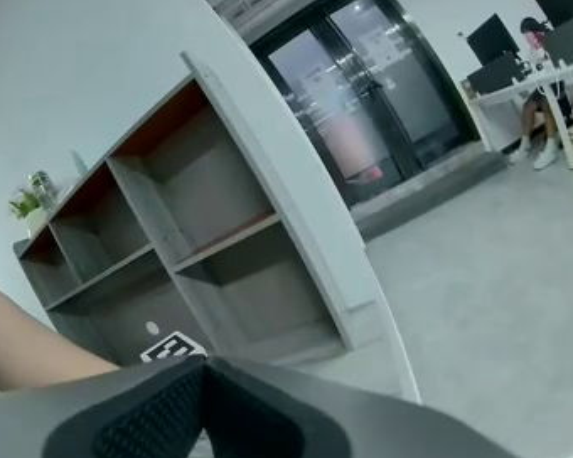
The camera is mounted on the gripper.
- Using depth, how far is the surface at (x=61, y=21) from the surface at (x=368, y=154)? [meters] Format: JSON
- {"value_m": 3.092}
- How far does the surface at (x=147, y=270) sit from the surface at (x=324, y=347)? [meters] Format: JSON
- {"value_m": 0.491}
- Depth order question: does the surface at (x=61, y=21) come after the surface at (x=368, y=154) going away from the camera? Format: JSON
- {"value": false}
